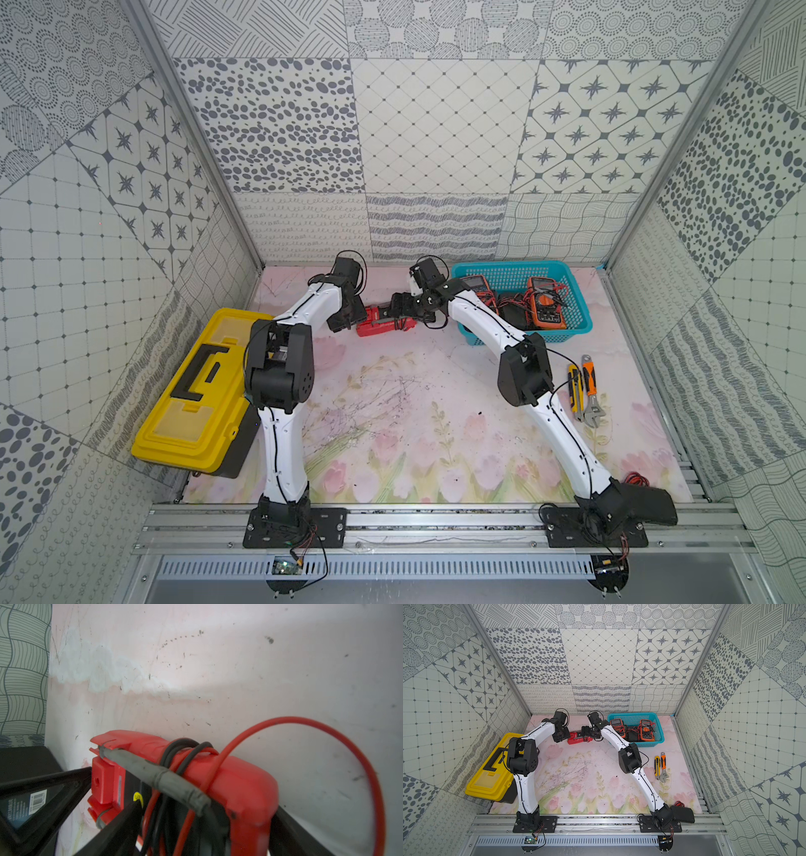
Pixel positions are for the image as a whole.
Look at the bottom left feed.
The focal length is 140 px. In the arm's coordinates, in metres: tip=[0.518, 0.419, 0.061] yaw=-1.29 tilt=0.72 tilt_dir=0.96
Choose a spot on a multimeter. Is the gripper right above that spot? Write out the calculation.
Multimeter: at (239, 778)
Going straight down, the gripper lands at: (218, 792)
Offset right in the image: about 0.032 m
Offset up in the image: about 0.027 m
Image right, in the arm's axes = (cos(yaw), sin(yaw)) = (cos(-1.29), sin(-1.29)) = (0.277, -0.961)
Image up, in the arm's axes = (-sin(yaw), cos(yaw)) = (0.961, 0.277)
Move = offset right * image right + offset up * image up = 0.032 * (0.277, -0.961) + 0.027 * (0.961, 0.277) = (0.035, -0.023) m
New position = tip + move = (0.518, 0.419) + (0.035, -0.023) = (0.553, 0.396) m
Length of the move = sqrt(0.035^2 + (-0.023)^2) = 0.042 m
Lined up (within 0.02 m)? 0.042 >= 0.02, so no
